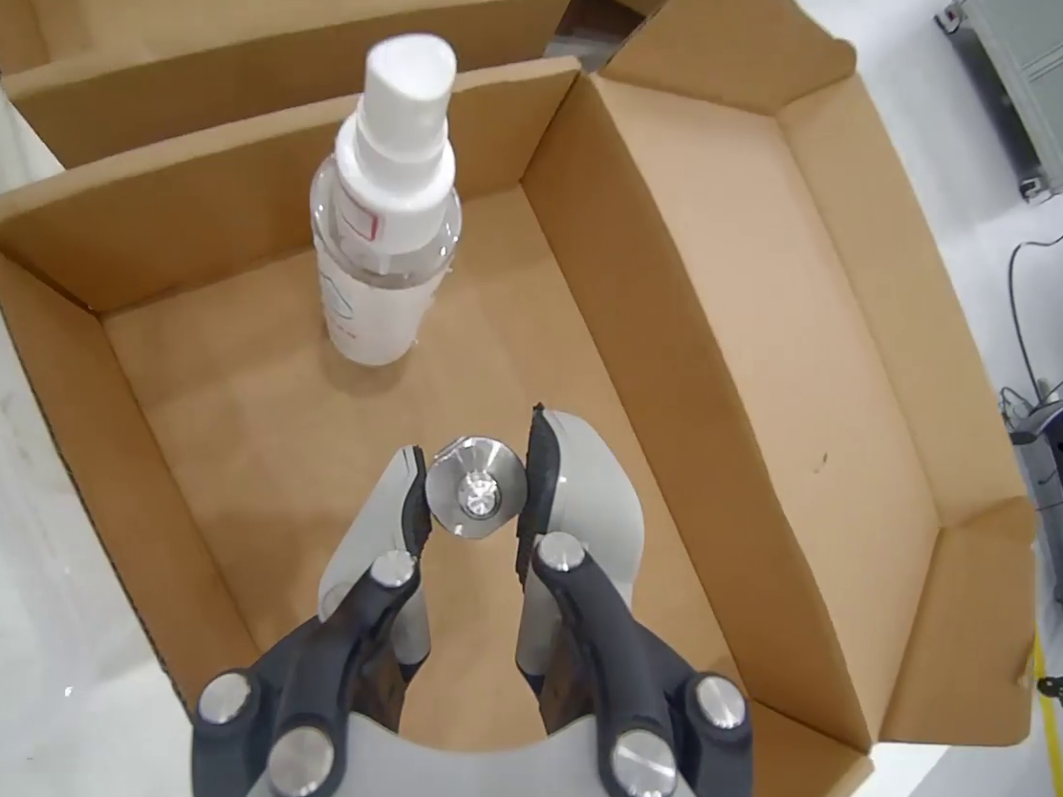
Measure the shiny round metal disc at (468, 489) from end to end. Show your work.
True size ≈ 2.6 cm
Edge pixels: (433, 515), (517, 456)
Size in the image = √((517 - 433)² + (515 - 456)²) = 103 px
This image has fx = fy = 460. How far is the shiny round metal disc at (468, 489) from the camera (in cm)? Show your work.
Distance from the camera = focal length × true size / size in the image = 460 × 2.6 / 103 = 11.6 cm
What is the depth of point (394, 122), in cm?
8.2
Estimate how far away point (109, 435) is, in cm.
14.6
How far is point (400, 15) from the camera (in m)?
0.155
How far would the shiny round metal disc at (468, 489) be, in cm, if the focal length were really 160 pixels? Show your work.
Distance from the camera = focal length × true size / size in the image = 160 × 2.6 / 103 = 4.0 cm
